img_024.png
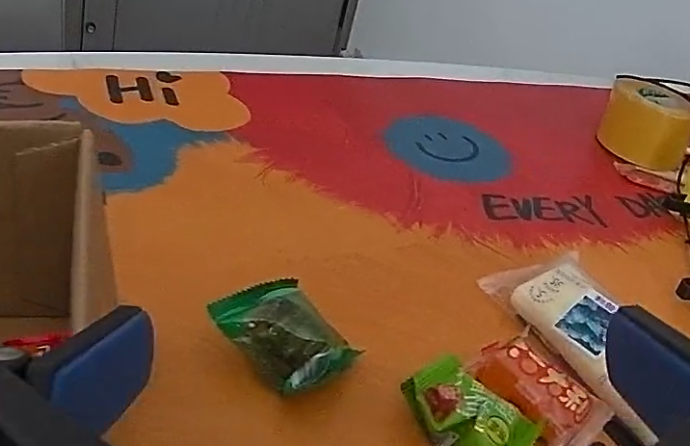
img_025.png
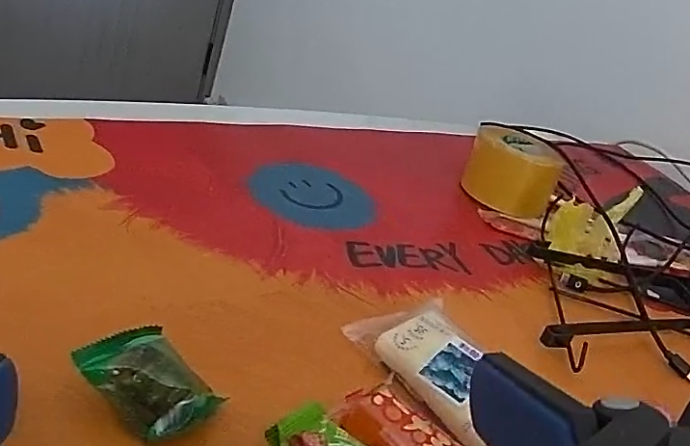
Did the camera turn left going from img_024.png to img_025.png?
no

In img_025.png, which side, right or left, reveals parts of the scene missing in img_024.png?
right

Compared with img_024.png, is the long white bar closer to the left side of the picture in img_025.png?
yes

